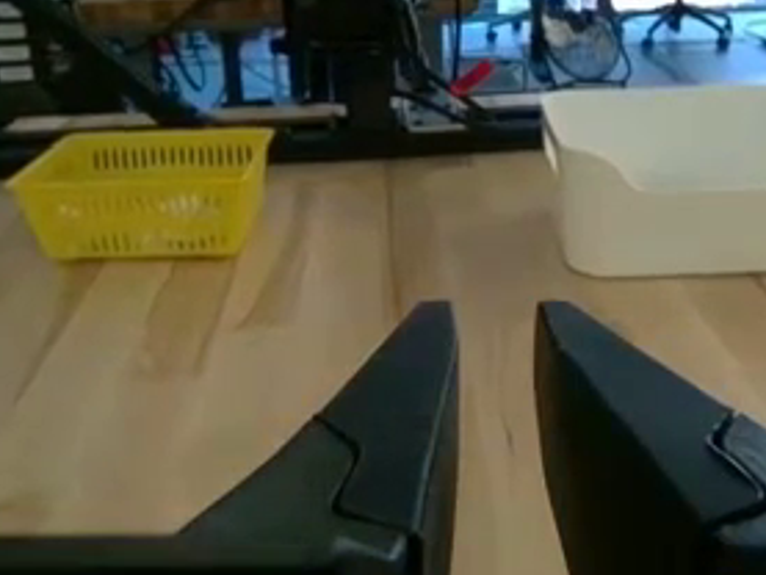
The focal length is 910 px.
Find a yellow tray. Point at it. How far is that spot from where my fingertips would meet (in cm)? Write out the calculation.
Where the fingertips would meet: at (519, 352), depth ≈ 10.9 cm
Yellow tray: at (123, 192), depth ≈ 55.3 cm
Ahead = object depth - fingertip depth = 55.3 - 10.9 = 44.4 cm
Right of the fingertips ≈ -20.0 cm
Down from the fingertips ≈ -2.3 cm
Total distance = √(ahead² + right² + down²) = √(44.4² + (-20.0)² + (-2.3)²) = 48.8 cm
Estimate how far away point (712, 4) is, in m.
4.420
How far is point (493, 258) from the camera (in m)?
0.570
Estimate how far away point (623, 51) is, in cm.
400.8
